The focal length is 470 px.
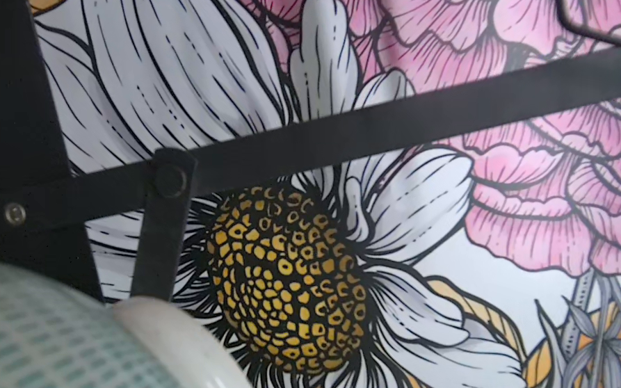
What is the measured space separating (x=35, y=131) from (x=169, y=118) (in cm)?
11.3

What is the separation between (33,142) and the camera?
12.2 cm

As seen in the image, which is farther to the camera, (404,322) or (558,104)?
(404,322)

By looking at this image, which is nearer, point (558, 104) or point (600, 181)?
point (558, 104)

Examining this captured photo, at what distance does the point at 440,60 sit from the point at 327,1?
0.06 metres

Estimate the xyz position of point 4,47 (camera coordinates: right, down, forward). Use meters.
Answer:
(-0.085, -0.038, 0.120)

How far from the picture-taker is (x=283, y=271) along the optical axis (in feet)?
0.81

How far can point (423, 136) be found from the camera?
12.7cm

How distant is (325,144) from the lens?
4.90 inches

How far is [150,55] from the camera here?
0.753 feet

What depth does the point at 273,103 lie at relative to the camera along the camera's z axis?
0.783 ft

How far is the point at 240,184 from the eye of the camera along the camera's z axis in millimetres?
122

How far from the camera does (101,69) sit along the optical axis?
0.746ft

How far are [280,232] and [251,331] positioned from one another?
53mm

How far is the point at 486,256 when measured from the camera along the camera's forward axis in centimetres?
25.8

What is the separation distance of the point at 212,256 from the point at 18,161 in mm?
130

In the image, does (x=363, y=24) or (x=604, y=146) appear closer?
(x=363, y=24)

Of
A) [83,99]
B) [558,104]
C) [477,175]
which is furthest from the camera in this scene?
[477,175]

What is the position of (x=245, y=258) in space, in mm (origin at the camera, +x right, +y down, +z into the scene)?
(-36, 33, 243)

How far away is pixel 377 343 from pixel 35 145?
19.5cm

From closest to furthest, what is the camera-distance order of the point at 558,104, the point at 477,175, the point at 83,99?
1. the point at 558,104
2. the point at 83,99
3. the point at 477,175

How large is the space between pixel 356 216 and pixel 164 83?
117 millimetres

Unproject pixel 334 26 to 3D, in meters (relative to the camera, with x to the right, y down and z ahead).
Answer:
(0.009, -0.076, 0.239)
